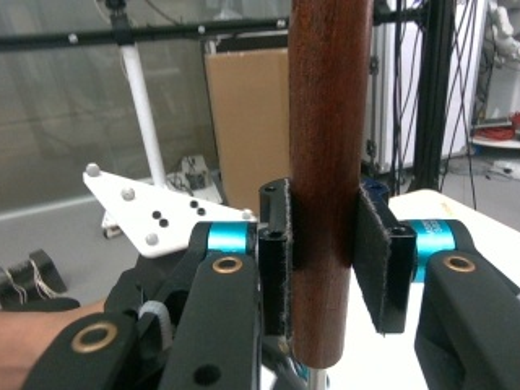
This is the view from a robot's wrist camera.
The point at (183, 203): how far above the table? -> It's 23.4 centimeters up.
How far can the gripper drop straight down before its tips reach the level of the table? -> The tips are 26.6 centimeters up.
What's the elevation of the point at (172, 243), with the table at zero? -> Its height is 22.3 centimeters.
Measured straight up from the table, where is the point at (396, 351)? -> Its height is 0.0 centimeters.
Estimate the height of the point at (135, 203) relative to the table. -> It's 24.1 centimeters up.
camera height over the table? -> It's 32.0 centimeters up.
